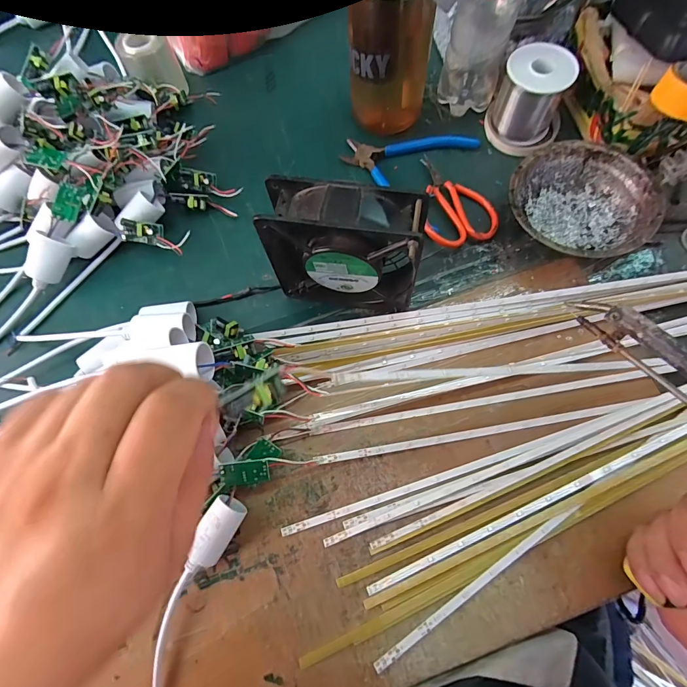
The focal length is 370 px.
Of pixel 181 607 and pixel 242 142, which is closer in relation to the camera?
pixel 181 607

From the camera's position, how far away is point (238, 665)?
267 millimetres

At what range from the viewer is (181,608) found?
282mm

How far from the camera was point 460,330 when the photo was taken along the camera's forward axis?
0.330 meters

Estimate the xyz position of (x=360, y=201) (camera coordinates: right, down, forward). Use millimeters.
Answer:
(11, -97, 256)

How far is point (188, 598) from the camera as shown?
0.284 m

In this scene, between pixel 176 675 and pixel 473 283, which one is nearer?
pixel 176 675

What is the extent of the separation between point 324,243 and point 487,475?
0.729 feet

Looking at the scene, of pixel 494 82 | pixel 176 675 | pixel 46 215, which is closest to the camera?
pixel 176 675

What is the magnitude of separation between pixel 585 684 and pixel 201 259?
1.619 feet

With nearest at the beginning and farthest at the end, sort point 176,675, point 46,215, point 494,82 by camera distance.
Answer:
point 176,675, point 46,215, point 494,82

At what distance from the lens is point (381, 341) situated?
0.329 metres

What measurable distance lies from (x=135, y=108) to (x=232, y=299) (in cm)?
25.9

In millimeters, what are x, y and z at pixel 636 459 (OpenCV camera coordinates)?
(224, 89, 286)

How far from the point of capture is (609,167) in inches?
14.41

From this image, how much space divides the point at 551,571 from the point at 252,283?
35.1 cm

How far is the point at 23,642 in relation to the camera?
116 mm

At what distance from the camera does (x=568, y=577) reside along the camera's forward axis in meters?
0.277

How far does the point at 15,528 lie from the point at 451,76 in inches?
21.07

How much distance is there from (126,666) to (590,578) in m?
0.345

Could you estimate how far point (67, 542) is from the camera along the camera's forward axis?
117 millimetres

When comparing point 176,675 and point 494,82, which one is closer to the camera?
point 176,675

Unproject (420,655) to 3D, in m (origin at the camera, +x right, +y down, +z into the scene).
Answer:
(0.054, 0.220, 0.265)
